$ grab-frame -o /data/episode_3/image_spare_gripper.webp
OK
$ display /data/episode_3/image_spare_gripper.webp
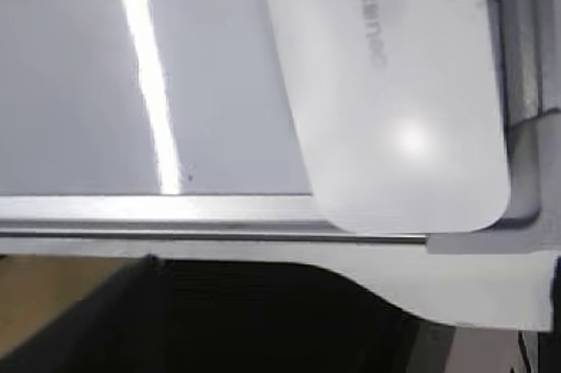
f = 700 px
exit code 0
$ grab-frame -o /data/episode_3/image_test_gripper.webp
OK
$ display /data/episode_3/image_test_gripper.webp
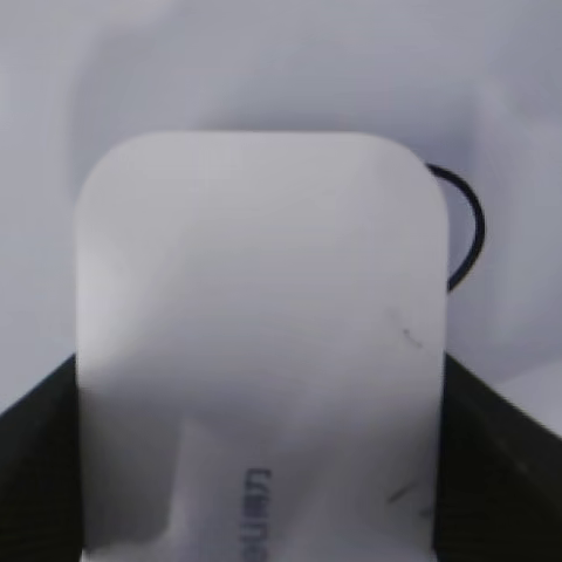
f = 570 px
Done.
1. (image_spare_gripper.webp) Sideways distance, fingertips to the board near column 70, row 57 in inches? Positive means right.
-4.0
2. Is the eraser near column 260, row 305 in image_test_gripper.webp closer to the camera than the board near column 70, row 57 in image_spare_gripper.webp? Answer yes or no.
yes
